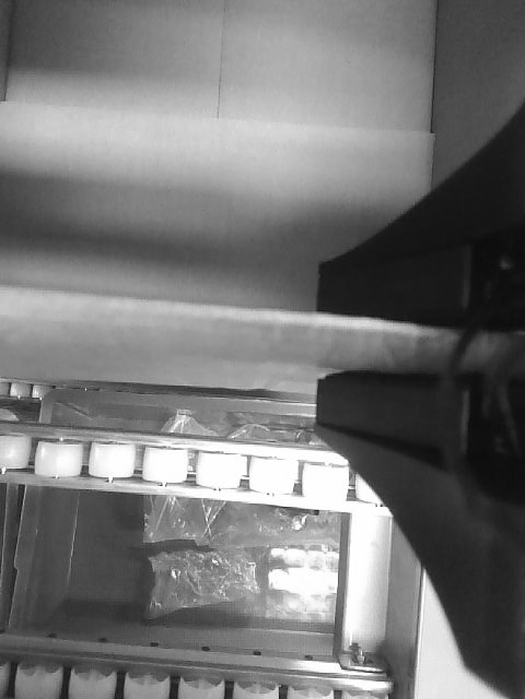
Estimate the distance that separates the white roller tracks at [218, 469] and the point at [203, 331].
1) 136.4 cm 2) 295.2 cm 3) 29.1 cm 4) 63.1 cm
3
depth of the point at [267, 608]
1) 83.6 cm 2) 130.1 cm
1
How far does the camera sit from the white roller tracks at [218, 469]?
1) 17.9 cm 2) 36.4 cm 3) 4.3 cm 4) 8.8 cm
2
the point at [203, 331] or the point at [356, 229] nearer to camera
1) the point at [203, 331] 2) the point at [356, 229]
1
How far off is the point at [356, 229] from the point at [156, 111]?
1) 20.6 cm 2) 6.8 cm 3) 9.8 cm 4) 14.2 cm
4
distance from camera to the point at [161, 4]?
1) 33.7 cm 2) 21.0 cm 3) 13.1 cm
1
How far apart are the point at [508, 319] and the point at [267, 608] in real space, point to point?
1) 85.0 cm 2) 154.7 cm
1
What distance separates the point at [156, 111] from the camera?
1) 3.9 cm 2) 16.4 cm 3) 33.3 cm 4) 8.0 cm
3
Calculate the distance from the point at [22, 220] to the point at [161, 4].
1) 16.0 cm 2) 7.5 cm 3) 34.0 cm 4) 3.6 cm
1
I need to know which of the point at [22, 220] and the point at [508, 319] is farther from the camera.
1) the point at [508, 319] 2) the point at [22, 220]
2
